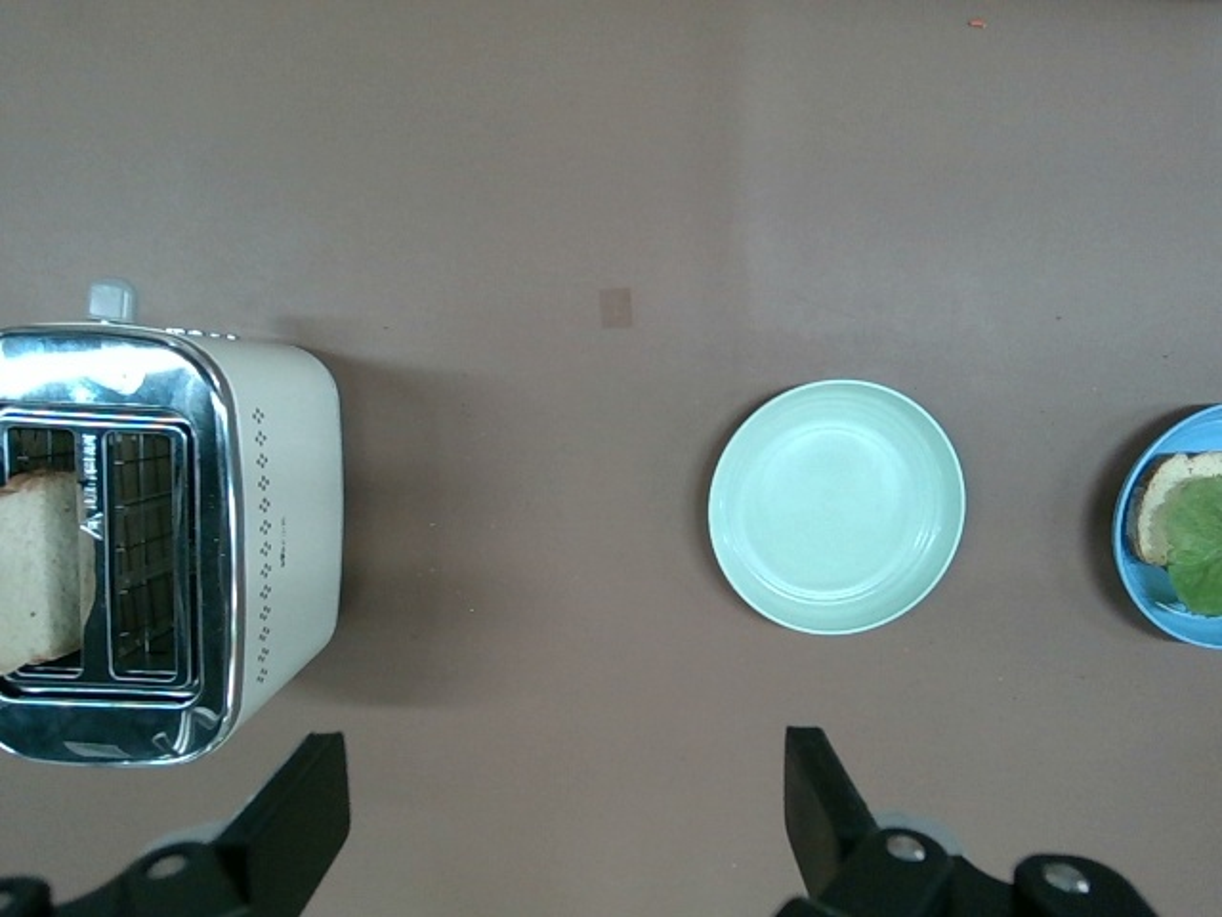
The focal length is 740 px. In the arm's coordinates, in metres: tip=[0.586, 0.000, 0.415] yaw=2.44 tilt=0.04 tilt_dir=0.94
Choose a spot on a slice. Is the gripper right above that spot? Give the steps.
Slice: at (44, 577)
Spot straight below the gripper: (602, 477)
Error right in the image ≈ -0.300 m
Error up in the image ≈ -0.021 m
Image right, in the arm's axes = (cos(yaw), sin(yaw)) = (cos(2.44), sin(2.44)) = (-0.764, 0.645)
Image up, in the arm's axes = (-sin(yaw), cos(yaw)) = (-0.645, -0.764)
Move = error right × image right + error up × image up = -0.300 × (-0.764, 0.645) + (-0.021) × (-0.645, -0.764) = (0.243, -0.177) m
New position = tip + move = (0.586, 0.000) + (0.243, -0.177) = (0.829, -0.177) m
Distance to move = √(0.243² + (-0.177)²) = 0.301 m
Lined up (within 0.02 m)? 0.301 ≥ 0.02, so no
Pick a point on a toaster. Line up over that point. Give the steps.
Toaster: at (197, 438)
Spot straight below the gripper: (602, 477)
Error right in the image ≈ -0.213 m
Error up in the image ≈ 0.052 m
Image right, in the arm's axes = (cos(yaw), sin(yaw)) = (cos(2.44), sin(2.44)) = (-0.764, 0.645)
Image up, in the arm's axes = (-sin(yaw), cos(yaw)) = (-0.645, -0.764)
Move = error right × image right + error up × image up = -0.213 × (-0.764, 0.645) + 0.052 × (-0.645, -0.764) = (0.129, -0.177) m
New position = tip + move = (0.586, 0.000) + (0.129, -0.177) = (0.715, -0.177) m
Distance to move = √(0.129² + (-0.177)²) = 0.219 m
Lined up before the move (within 0.02 m)? 0.219 ≥ 0.02, so no
